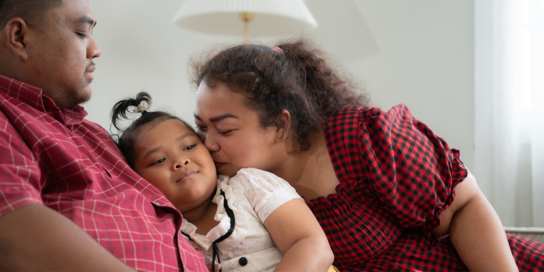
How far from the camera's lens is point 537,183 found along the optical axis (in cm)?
211

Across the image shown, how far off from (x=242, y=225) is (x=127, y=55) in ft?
4.98

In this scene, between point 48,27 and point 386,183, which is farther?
point 386,183

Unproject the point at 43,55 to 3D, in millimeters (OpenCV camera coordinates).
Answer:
(-433, -153, 911)

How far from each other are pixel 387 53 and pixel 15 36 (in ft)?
6.36

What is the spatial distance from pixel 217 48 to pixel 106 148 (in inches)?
23.0

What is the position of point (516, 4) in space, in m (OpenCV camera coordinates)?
(1.07, -0.58, 2.11)

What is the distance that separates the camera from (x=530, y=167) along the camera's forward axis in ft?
7.12

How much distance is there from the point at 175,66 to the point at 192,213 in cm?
152

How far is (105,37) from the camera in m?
2.18

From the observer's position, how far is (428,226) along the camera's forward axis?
4.01ft

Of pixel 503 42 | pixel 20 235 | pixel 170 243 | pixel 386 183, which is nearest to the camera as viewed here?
pixel 20 235

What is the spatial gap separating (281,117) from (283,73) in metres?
0.12

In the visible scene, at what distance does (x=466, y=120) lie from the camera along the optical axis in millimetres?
2344

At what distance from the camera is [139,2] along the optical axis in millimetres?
2348

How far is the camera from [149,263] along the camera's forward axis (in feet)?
2.63

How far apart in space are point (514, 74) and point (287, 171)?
136cm

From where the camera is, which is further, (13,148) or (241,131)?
(241,131)

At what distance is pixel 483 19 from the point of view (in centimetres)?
218

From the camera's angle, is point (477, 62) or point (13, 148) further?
point (477, 62)

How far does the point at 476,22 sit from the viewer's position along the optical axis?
2209 mm

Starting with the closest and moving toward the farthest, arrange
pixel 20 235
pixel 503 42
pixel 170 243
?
pixel 20 235, pixel 170 243, pixel 503 42

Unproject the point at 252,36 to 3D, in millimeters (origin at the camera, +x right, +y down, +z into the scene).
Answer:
(-93, -470, 2270)
